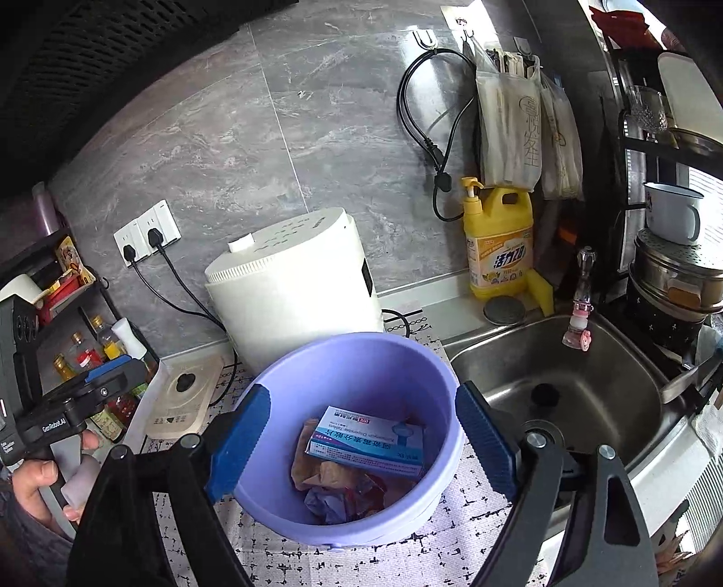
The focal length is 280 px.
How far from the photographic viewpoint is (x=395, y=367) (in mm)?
261

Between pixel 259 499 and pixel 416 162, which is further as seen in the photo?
pixel 416 162

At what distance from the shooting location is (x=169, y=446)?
39.6 cm

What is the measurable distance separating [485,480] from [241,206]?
0.56 meters

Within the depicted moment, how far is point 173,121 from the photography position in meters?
0.34

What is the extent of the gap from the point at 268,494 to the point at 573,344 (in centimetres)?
42.0

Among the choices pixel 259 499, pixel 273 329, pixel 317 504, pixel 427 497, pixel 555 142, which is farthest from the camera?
pixel 555 142

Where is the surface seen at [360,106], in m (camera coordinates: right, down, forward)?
(-0.002, -0.346, 0.382)

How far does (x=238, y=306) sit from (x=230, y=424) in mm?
238

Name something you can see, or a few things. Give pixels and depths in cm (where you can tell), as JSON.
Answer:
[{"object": "round lilac plastic bin", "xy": [347, 362], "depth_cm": 28.0}, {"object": "sponge", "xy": [543, 288], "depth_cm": 43.2}, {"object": "white-and-blue cardboard box", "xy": [368, 441], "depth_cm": 23.5}, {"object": "shiny metal sink", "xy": [565, 384], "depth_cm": 43.4}, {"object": "white mug", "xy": [673, 211]}]

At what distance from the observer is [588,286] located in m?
0.31

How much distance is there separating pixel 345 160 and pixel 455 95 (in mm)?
245

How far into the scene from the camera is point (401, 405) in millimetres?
281

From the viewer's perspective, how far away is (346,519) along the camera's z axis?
0.682 feet

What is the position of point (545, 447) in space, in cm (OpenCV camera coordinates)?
(5.5, 4.1, 6.2)

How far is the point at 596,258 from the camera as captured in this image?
0.34 m

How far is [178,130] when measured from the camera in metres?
0.35

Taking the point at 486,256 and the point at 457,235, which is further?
the point at 457,235
